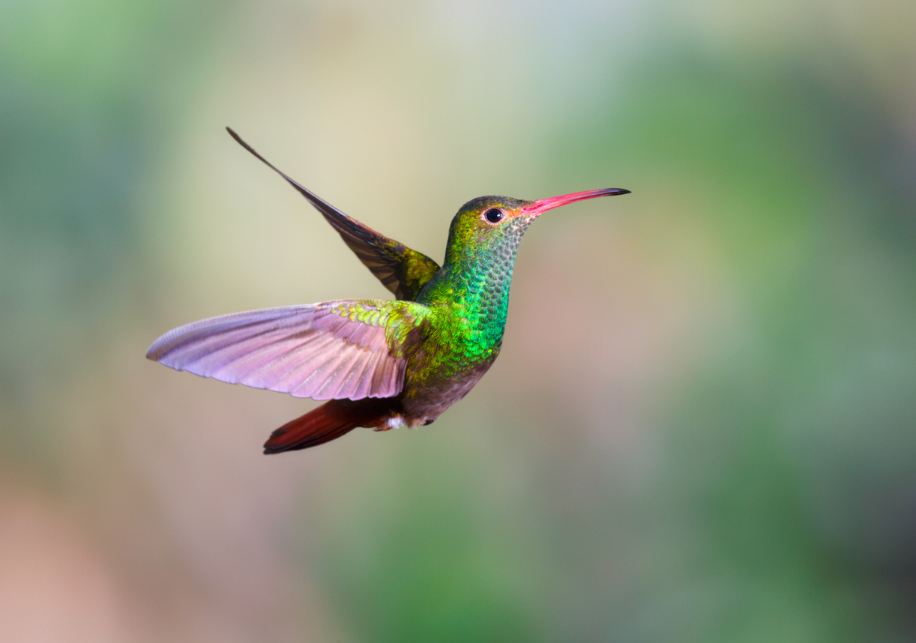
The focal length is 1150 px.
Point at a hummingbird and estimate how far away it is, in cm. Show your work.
Pixel: (374, 333)
Endpoints: (176, 369), (627, 193)
Size in the image = √((627 − 176)² + (369 − 193)²) = 484 px
Physical size ≈ 9.0 cm
Distance = focal length × physical size / size in the image = 1150 × 9.0 / 484 = 21.4 cm
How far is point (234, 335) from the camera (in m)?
0.191
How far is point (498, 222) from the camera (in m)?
0.216
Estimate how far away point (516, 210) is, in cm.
21.6
